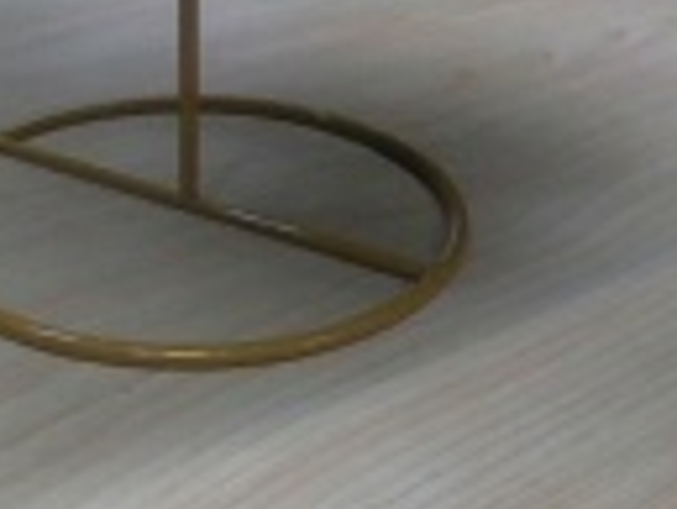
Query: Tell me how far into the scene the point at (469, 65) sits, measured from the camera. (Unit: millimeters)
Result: 457
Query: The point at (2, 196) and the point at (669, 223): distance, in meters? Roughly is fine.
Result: 0.20
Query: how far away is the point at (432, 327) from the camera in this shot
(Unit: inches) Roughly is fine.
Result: 11
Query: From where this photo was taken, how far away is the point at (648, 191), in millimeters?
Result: 365
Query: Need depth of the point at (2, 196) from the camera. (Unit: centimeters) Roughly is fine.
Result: 34
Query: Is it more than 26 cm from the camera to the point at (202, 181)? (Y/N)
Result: Y
